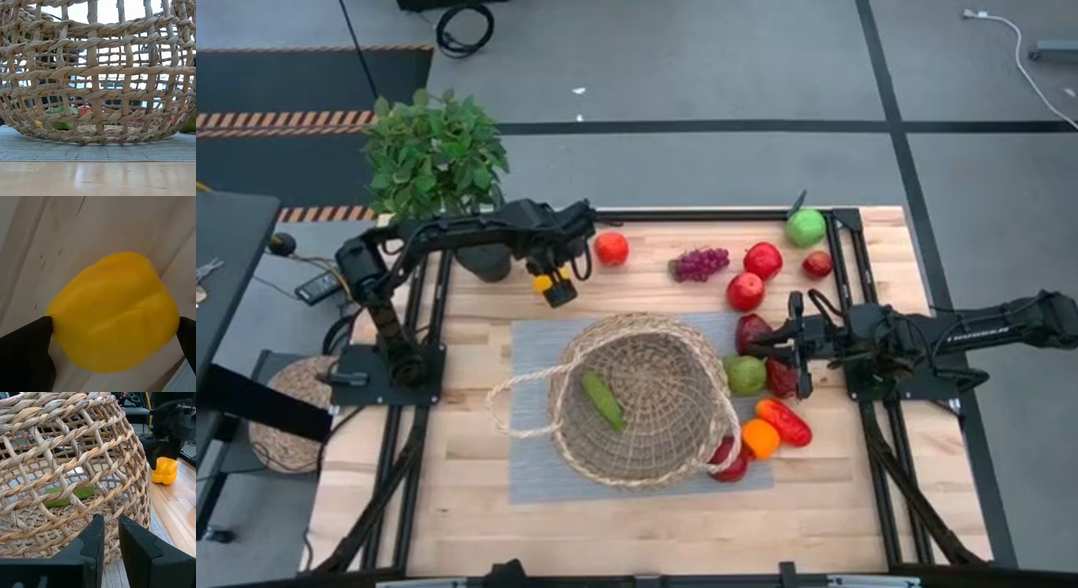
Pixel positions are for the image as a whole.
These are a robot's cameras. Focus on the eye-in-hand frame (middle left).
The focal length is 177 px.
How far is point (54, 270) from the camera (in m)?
0.16
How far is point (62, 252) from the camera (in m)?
0.15
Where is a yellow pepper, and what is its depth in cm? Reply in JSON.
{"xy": [111, 310], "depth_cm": 9.6}
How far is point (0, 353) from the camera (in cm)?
6.2
